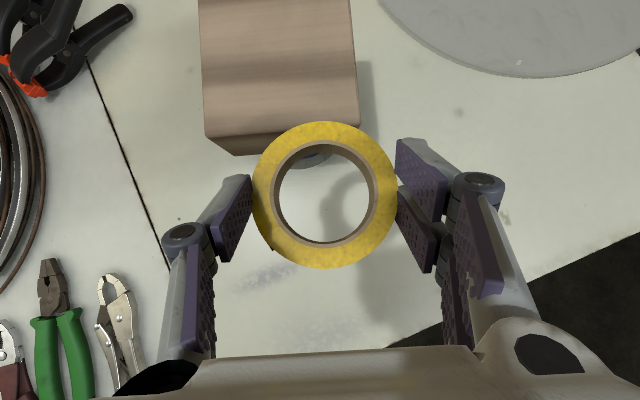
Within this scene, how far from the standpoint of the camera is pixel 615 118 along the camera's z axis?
312 millimetres

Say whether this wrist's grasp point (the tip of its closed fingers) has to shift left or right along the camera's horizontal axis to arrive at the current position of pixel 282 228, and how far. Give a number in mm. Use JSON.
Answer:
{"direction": "left", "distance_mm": 22}

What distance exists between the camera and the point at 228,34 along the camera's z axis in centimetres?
18.9

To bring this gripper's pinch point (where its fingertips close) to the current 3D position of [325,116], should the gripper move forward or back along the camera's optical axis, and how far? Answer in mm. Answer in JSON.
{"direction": "forward", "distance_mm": 53}

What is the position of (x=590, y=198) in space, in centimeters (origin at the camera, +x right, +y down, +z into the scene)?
(31.1, -0.2, 30.6)

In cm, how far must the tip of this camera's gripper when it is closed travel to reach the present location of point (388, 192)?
3.5

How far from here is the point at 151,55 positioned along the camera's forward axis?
0.33 meters

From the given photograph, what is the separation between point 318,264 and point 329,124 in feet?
0.24

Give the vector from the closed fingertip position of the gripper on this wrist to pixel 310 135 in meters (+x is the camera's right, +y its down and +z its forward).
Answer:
(-0.007, -0.033, 0.013)

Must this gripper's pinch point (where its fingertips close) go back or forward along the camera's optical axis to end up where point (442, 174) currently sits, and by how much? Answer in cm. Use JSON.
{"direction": "back", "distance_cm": 3.7}

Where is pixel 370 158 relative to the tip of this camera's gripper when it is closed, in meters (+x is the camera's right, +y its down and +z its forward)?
(0.025, -0.021, 0.011)

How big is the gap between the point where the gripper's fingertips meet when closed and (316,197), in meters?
0.18

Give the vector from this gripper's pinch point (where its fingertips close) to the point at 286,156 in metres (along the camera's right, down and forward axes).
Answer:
(-0.020, -0.022, 0.012)

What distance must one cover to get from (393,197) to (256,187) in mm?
72

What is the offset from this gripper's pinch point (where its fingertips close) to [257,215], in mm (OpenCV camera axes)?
(-35, 10, 10)

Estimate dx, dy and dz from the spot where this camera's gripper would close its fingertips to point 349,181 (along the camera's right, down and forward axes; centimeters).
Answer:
(3.3, -2.0, 18.3)

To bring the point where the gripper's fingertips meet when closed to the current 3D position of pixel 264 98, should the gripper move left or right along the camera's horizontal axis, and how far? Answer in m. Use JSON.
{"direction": "left", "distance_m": 0.041}

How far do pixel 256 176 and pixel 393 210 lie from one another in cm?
7.4

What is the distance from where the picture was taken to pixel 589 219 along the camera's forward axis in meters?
0.30

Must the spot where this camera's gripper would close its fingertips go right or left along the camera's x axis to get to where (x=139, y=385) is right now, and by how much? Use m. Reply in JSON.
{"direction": "left", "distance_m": 0.035}
